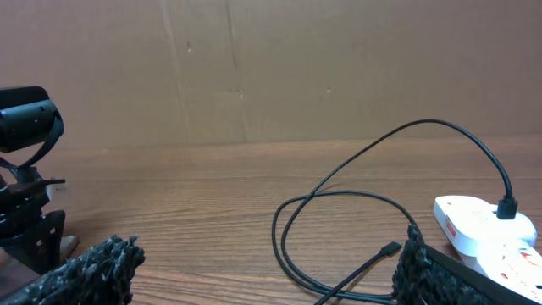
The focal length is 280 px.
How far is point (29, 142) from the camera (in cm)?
31.3
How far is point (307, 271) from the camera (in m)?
0.308
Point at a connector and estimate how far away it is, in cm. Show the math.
Position in the image: (506, 208)
Opposite edges: (506, 196), (506, 219)
Size in pixels = 219 − 196 = 23 px
Real size ≈ 2.3 cm
Distance from the camera = focal length × real size ÷ size in pixels = 280 × 2.3 ÷ 23 = 28.0 cm
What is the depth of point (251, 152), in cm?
60.7
